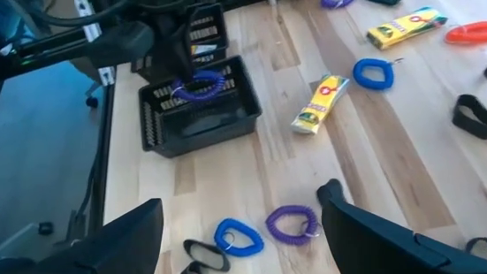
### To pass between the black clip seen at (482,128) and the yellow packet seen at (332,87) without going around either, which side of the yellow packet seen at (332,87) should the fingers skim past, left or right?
right

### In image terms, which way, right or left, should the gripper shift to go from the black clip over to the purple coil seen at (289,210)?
left

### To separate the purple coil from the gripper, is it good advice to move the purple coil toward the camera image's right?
yes

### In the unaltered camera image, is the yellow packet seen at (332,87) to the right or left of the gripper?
right

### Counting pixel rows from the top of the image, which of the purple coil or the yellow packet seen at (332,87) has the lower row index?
the yellow packet

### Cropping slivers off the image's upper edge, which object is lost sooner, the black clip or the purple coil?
the black clip

